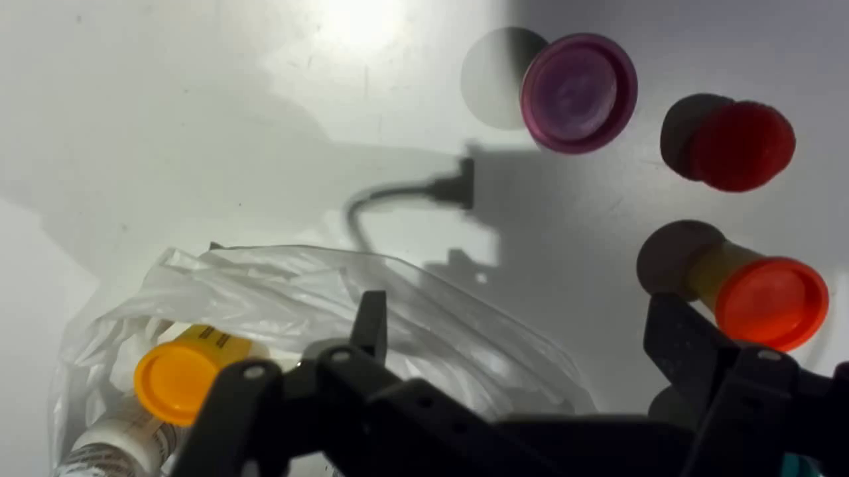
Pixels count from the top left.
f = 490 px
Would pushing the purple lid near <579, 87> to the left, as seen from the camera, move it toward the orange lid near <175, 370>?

yes

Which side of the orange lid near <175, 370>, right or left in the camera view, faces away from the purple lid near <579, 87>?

left

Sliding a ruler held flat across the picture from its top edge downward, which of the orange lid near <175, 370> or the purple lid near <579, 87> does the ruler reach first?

the purple lid

